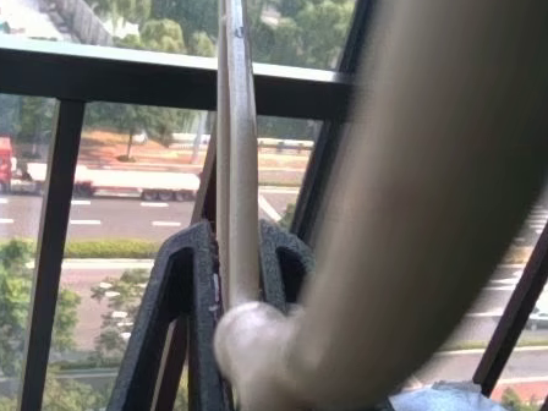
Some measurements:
<question>Distance of the spot at (45, 76) from the lens (centimetres)?</question>
<answer>47.9 centimetres</answer>
<question>i need the depth for the spot at (78, 266)
Answer in centimetres.</question>
<answer>58.7 centimetres</answer>
<question>Of the spot at (98, 296) and the spot at (49, 51), is the latter farther from the camera?</question>
<answer>no</answer>
<question>Camera-to-spot at (23, 107) range (centimetres)?</question>
<answer>51.0 centimetres</answer>
<question>Tell me the distance between the camera and the spot at (192, 25). Answer in centimetres.</question>
<answer>58.6 centimetres</answer>
<question>Need depth of the spot at (64, 76) from the camera. Answer in centimetres.</question>
<answer>48.3 centimetres</answer>
